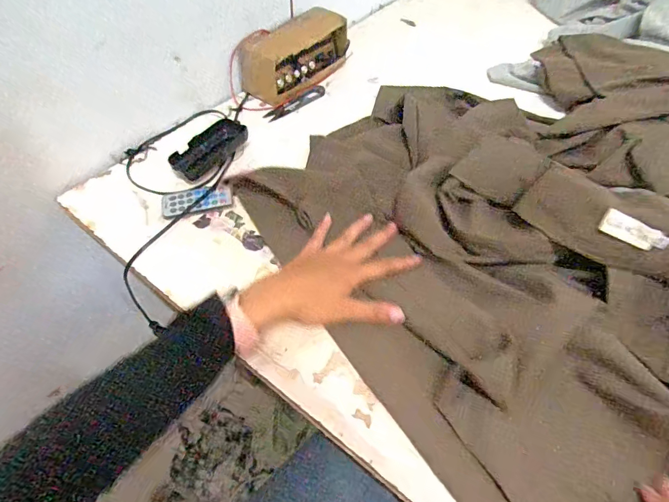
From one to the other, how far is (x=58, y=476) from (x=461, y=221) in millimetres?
407

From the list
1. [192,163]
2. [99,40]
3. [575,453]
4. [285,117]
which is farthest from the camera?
[285,117]

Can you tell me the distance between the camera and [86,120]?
46.3cm

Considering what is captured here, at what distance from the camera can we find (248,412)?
1.047 meters

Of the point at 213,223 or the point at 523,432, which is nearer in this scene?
the point at 523,432

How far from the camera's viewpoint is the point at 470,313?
1.250 feet

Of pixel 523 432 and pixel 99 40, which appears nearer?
pixel 523 432

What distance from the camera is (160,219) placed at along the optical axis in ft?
1.572

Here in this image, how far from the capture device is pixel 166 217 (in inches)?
18.74

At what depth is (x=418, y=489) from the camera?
0.320m

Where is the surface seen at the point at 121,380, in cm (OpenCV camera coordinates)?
(-16.9, 10.3, 31.8)

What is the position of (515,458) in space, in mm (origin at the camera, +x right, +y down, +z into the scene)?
(148, 170, 329)

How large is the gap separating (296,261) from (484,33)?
64.6cm

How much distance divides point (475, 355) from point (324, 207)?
0.745ft

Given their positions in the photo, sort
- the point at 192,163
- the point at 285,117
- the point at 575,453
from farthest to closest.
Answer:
the point at 285,117 > the point at 192,163 > the point at 575,453

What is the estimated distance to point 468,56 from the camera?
711mm

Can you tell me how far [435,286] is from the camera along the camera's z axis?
0.408 m

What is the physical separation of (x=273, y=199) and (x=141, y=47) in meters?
0.238

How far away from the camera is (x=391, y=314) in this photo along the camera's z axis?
0.393m

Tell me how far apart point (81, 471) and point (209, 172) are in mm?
350

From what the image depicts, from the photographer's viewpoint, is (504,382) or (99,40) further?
(99,40)

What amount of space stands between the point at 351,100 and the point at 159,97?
0.284 meters

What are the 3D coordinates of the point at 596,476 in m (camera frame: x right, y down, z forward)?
(0.208, 0.180, 0.319)
